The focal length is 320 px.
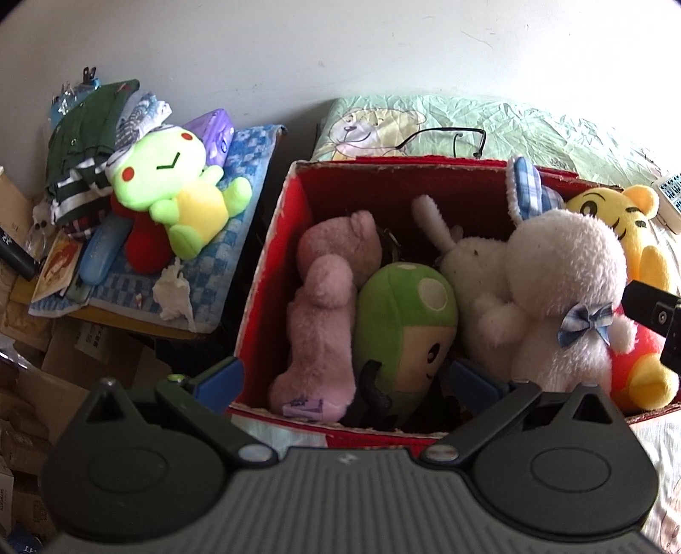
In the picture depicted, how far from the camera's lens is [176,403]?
7.4 cm

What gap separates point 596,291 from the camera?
4.83 inches

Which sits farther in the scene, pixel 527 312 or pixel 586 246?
pixel 527 312

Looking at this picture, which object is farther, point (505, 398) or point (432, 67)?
point (432, 67)

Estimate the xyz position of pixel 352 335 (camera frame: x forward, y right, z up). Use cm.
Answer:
(20.4, 0.1, -3.4)

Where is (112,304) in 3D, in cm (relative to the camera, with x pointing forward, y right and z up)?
(38.1, -36.3, -3.2)

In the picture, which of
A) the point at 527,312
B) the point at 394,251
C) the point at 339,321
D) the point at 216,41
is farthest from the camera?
the point at 216,41

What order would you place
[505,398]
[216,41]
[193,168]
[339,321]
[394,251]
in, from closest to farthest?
[505,398]
[339,321]
[394,251]
[193,168]
[216,41]

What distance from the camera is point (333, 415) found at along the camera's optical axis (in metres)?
0.154

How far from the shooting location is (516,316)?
0.155m

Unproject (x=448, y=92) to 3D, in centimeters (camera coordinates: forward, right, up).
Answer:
(50.4, 18.4, 36.3)

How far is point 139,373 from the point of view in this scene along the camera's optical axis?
3.646 feet

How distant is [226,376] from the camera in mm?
114

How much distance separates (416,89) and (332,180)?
0.415m

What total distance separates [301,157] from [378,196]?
0.515 meters

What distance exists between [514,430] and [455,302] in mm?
138

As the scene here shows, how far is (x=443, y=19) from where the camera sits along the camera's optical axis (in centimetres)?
37.7

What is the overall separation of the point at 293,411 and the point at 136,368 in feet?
4.506

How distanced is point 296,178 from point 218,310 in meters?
0.202

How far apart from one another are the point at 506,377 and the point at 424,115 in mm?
460

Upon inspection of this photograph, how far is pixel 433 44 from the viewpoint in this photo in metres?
0.423

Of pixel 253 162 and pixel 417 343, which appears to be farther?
pixel 253 162

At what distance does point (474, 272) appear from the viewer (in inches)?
7.75
